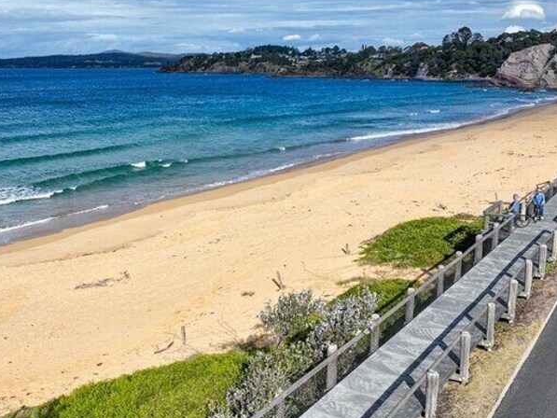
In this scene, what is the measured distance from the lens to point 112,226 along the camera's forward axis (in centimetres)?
3124

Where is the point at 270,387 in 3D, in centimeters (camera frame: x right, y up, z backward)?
(-16, -338, -1162)

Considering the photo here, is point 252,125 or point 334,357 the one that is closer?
point 334,357

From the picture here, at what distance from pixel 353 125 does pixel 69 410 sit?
2517 inches

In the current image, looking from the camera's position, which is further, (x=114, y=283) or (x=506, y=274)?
(x=114, y=283)

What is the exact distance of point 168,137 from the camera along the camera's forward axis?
62199mm

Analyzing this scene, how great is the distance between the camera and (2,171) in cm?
4540

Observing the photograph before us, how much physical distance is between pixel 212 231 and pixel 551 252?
15692 millimetres

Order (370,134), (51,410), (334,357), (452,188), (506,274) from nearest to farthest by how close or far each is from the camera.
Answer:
(334,357) < (51,410) < (506,274) < (452,188) < (370,134)

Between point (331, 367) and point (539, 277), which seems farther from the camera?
point (539, 277)

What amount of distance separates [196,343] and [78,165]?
33.6 m

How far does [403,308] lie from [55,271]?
49.7 ft

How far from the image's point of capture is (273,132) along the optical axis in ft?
219

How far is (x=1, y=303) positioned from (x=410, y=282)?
45.6ft

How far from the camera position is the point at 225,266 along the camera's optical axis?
78.0 feet

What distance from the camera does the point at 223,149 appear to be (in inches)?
2201

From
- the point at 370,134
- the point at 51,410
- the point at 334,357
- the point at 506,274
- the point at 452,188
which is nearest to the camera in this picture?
the point at 334,357

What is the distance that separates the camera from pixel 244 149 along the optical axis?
184ft

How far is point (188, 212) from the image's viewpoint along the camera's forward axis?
33036mm

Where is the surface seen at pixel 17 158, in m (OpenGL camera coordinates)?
(-20.41, 3.96, -49.70)

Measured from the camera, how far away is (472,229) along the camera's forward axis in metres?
23.4

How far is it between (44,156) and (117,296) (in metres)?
32.2

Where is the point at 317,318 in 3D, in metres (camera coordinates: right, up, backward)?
(1.06, -2.97, -16.62)
